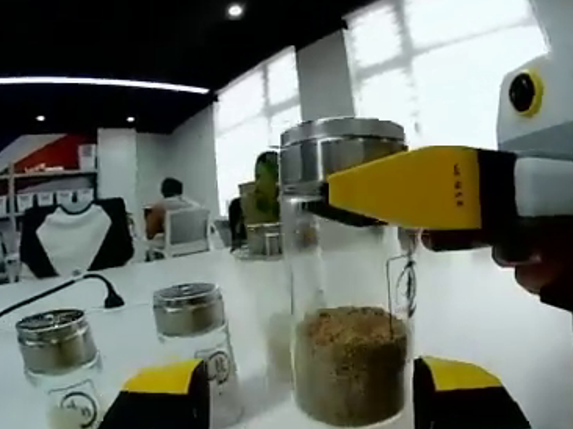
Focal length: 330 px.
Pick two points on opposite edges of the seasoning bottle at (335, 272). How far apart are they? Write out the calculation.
Physical size ≈ 4.6 cm
Edge pixels: (288, 276), (412, 267)
Size in pixels = √((412 - 288)² + (276 - 267)²) = 124 px
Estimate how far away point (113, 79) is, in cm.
293.4
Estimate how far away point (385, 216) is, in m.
0.095
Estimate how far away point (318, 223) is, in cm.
11.3
